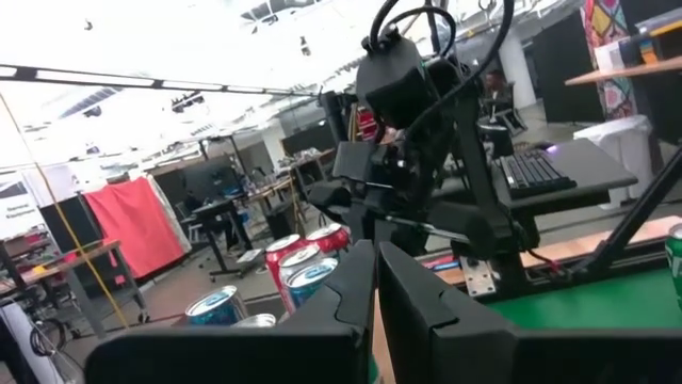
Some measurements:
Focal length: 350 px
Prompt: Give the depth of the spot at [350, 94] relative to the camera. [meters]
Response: Around 1.138 meters.

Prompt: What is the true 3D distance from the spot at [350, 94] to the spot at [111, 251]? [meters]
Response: 3.837 meters or so.

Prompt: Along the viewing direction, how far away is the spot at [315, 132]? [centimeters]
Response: 532.8 centimeters.

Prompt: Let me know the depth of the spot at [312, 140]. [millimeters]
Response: It's roughly 5347 millimeters from the lens.

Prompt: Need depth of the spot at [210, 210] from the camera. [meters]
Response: 4.028 meters from the camera.

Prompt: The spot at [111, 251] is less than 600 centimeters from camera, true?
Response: yes

